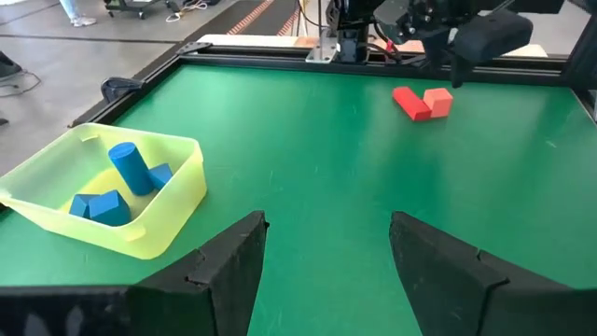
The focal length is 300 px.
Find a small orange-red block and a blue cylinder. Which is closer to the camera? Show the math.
Small orange-red block: pixel (438, 98), depth ~ 43.3 cm
Blue cylinder: pixel (125, 155), depth ~ 33.1 cm
Compare the depths: 33.1 < 43.3
Closer: blue cylinder
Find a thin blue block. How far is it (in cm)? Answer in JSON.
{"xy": [108, 206], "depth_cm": 31.9}
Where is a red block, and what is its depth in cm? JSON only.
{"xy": [411, 103], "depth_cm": 45.1}
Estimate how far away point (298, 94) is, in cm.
52.3
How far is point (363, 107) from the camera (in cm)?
47.9
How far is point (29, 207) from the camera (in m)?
0.289
